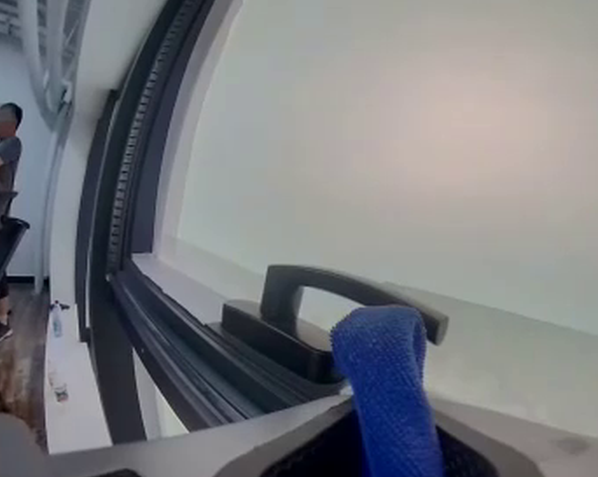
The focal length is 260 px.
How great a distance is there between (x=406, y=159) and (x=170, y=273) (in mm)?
354

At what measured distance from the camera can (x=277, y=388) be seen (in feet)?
0.443

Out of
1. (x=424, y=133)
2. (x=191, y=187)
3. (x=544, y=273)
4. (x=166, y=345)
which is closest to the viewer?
(x=544, y=273)

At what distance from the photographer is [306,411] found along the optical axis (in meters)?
0.088

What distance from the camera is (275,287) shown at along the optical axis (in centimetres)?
17.7

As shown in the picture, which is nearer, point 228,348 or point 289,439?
point 289,439

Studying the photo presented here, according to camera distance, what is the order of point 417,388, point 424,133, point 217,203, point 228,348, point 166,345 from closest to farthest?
point 417,388 → point 424,133 → point 228,348 → point 166,345 → point 217,203

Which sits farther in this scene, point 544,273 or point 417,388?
point 544,273

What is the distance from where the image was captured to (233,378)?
6.24 inches

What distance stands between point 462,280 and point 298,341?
3.98 inches

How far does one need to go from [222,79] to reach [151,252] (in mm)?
305

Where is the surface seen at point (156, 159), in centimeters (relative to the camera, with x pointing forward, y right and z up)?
(46.2, -25.1, 13.7)

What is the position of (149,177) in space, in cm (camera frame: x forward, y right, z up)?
(45.9, -26.1, 10.7)

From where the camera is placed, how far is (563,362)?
0.072m

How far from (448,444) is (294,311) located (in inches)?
5.28

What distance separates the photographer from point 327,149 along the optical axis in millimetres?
201

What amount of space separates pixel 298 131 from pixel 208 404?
0.214m

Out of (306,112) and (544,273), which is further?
(306,112)

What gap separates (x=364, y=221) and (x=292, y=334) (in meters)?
0.085

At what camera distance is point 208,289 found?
1.061ft

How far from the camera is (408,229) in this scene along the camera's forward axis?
144 millimetres

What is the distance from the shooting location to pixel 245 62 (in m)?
0.340

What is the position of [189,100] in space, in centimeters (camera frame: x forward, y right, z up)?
(47.4, -20.8, 24.9)
